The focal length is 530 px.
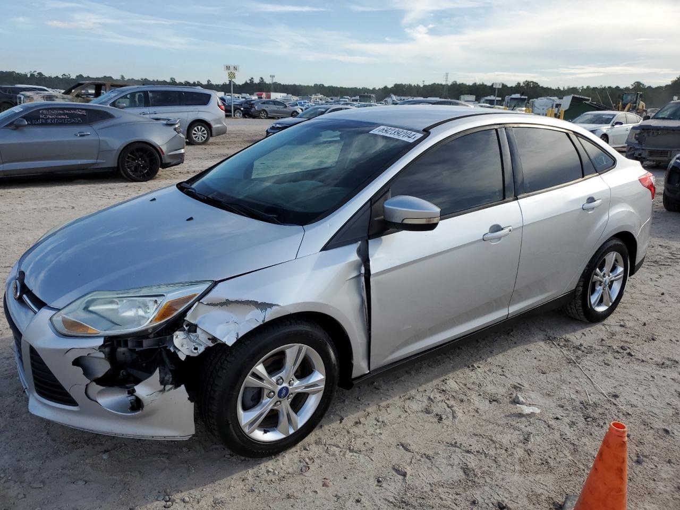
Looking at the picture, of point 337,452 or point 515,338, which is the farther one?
point 515,338

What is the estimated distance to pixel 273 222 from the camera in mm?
2762

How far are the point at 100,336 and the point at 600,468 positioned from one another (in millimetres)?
2168

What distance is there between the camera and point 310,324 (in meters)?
2.56

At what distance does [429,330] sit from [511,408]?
0.70 m

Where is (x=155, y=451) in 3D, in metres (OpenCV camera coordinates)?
(-0.95, 1.01, 2.72)

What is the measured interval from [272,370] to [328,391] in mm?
344

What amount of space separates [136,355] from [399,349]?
1400mm

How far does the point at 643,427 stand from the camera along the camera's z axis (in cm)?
302

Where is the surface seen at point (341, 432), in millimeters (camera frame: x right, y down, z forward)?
(7, 974, 2912)

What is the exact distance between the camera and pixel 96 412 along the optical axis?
7.70ft

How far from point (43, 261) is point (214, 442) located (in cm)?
130

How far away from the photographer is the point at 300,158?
11.3ft

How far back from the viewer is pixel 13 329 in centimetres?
258

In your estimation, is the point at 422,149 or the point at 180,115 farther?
the point at 180,115

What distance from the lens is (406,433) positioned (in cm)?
291

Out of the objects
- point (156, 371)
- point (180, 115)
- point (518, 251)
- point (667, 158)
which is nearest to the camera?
point (156, 371)

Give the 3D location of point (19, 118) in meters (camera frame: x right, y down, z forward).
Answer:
(-5.15, -2.20, 8.51)

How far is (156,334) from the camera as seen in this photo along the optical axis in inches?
89.6

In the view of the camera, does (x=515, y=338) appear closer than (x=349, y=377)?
No

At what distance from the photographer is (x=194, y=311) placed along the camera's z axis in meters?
2.30

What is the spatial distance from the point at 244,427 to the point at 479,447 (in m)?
1.25

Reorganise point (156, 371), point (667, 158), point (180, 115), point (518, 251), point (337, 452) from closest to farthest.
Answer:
point (156, 371) < point (337, 452) < point (518, 251) < point (667, 158) < point (180, 115)
